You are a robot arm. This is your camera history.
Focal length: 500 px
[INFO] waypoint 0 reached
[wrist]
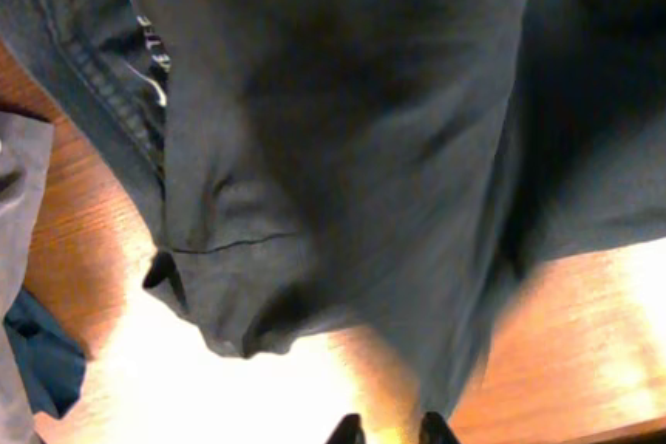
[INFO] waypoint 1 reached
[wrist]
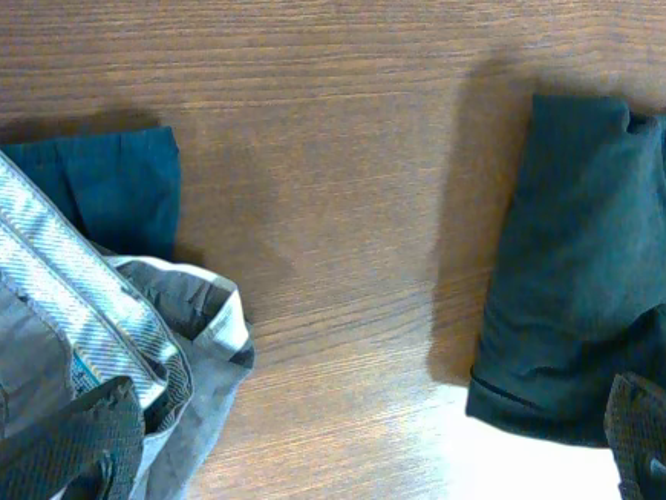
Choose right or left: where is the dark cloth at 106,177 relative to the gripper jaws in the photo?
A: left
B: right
A
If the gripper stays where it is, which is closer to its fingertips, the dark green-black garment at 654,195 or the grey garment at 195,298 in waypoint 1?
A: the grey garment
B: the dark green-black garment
A
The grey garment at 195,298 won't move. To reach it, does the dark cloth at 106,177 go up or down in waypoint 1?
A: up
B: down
B
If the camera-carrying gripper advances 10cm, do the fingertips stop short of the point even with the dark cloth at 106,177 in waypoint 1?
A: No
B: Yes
B
